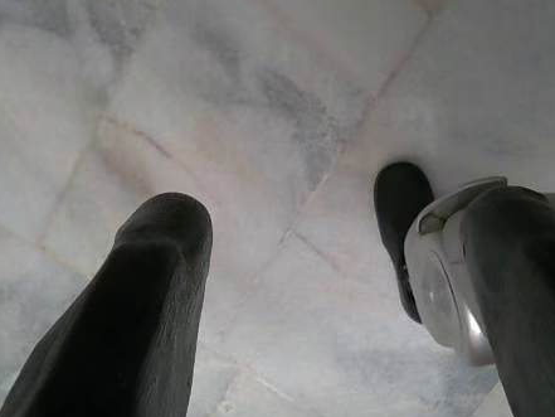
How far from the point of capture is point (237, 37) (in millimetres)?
596

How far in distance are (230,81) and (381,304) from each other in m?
0.319

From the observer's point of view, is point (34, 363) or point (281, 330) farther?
point (281, 330)

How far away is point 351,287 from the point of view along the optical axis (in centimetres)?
62.2

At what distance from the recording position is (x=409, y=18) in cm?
56.5

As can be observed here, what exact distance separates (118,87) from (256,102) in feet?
0.555

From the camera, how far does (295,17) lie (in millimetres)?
583

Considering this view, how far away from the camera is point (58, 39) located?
62.9 cm

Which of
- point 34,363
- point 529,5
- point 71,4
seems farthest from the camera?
point 71,4

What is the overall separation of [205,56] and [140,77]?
3.33 inches

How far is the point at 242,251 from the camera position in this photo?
637 mm

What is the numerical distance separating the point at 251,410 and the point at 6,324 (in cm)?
34.3

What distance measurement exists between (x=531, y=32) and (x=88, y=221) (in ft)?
1.864

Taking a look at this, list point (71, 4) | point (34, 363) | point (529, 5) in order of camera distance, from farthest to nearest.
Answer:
1. point (71, 4)
2. point (529, 5)
3. point (34, 363)

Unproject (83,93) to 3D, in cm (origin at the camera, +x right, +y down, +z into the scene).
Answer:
(-23.5, -14.0, 63.6)

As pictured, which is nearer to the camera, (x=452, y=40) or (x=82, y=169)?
(x=452, y=40)

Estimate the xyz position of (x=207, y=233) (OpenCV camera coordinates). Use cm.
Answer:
(-1.3, 0.5, 9.8)

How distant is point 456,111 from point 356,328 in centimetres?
28.1

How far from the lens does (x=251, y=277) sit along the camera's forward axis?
641 mm

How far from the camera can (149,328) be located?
0.065 m

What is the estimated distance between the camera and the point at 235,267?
64.2 cm

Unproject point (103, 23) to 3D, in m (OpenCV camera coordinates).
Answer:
(-0.206, -0.221, 0.617)
